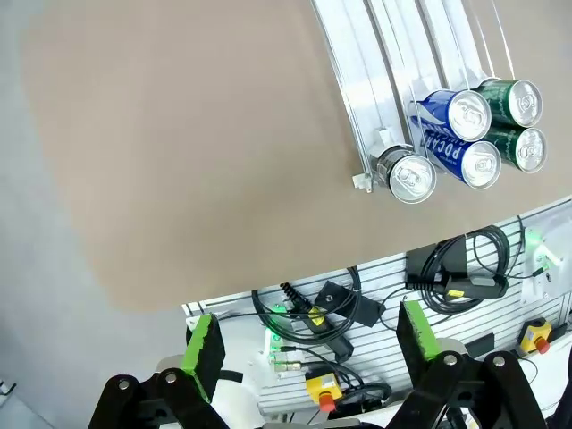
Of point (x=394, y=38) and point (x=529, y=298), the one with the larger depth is point (x=529, y=298).
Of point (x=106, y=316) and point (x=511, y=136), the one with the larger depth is point (x=106, y=316).
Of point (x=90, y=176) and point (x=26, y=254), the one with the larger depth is point (x=26, y=254).
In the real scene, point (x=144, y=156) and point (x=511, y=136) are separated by 48.9 cm, point to point.
